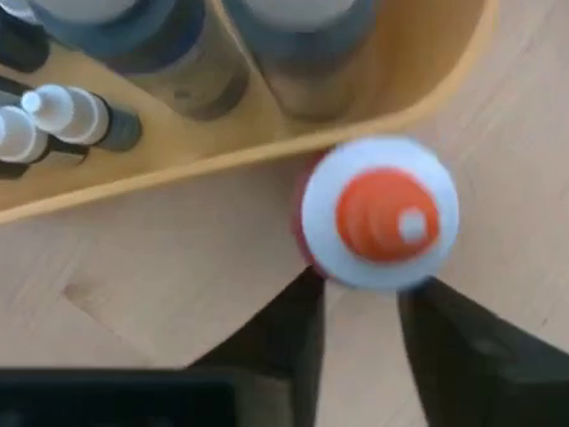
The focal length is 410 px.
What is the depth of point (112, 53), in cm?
8.4
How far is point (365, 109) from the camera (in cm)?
14.0
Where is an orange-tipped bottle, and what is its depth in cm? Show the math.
Location: (375, 222)
Opposite edges: (298, 212), (457, 212)
Size in pixels = 457 − 298 = 159 px
True size ≈ 2.4 cm
Depth = focal length × true size ÷ size in pixels = 410 × 2.4 ÷ 159 = 6.2 cm
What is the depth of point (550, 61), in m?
0.15
